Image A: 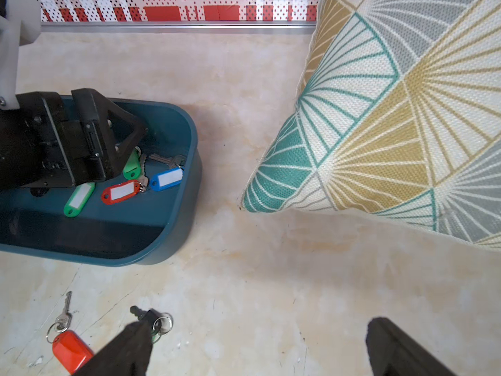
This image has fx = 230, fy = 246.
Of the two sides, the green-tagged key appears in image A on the left.
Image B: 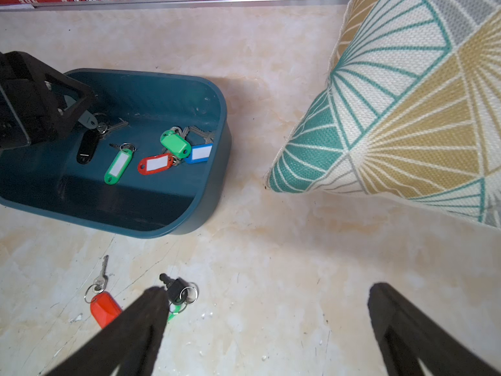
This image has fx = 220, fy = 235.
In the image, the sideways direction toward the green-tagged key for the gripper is left.
